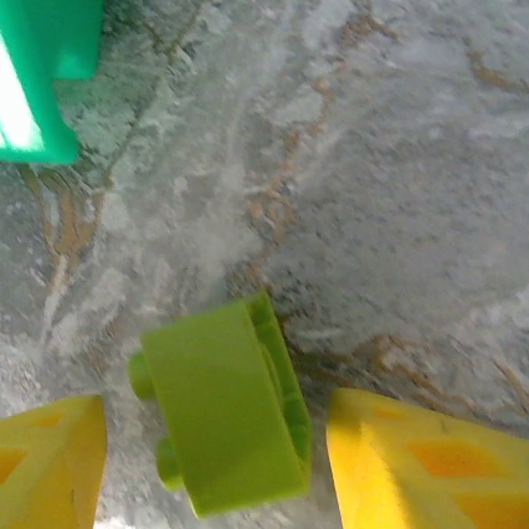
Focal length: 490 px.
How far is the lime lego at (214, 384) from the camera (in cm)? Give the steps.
Actual size ≈ 3.2 cm
Opposite edges: (193, 314), (253, 506)
Apparent size = √((253 − 193)² + (506 − 314)²) = 201 px
Depth = focal length × actual size / apparent size = 490 × 3.2 / 201 = 7.8 cm
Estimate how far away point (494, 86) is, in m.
0.100
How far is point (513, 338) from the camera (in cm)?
9.7
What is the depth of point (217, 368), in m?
0.078
